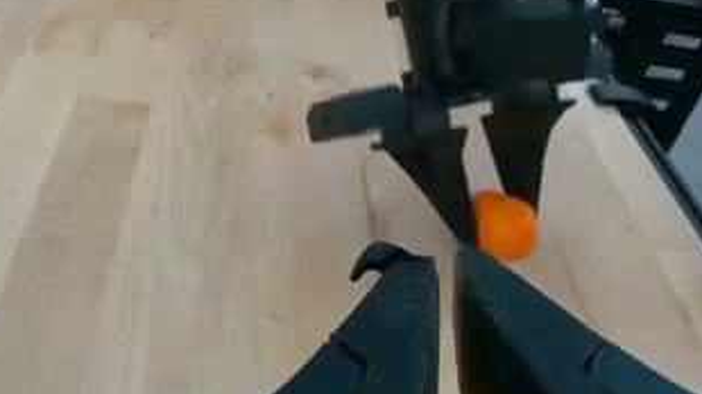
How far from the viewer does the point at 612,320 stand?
1.364ft

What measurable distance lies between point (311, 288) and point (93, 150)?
16.5cm

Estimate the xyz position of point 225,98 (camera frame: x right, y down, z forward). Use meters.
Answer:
(-0.088, -0.070, 0.515)

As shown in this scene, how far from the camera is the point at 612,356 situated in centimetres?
7.2

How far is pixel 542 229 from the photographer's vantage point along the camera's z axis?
0.468 m

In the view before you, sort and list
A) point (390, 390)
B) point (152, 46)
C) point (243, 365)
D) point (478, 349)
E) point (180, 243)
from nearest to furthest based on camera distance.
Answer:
point (390, 390) → point (478, 349) → point (243, 365) → point (180, 243) → point (152, 46)

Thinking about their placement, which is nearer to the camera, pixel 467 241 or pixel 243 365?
pixel 243 365

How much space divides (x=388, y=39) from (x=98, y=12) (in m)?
0.239

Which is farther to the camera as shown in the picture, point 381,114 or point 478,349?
point 381,114

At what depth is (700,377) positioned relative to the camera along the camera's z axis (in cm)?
39.4

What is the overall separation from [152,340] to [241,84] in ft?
0.778

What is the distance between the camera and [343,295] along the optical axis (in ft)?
1.297

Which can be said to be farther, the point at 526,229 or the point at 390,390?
the point at 526,229

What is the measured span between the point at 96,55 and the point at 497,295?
497 millimetres

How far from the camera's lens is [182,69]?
0.536 meters

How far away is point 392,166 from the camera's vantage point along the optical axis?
49.1 cm

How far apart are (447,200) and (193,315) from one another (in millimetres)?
145

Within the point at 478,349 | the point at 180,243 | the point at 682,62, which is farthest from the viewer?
the point at 682,62

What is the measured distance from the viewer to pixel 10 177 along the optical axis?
1.365 ft

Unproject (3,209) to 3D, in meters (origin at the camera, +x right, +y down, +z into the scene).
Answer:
(-0.186, 0.006, 0.397)

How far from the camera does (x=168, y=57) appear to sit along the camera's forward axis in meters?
0.544

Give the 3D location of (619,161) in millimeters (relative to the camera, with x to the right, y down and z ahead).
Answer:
(202, -27, 545)

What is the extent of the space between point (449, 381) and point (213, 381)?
11.3 cm
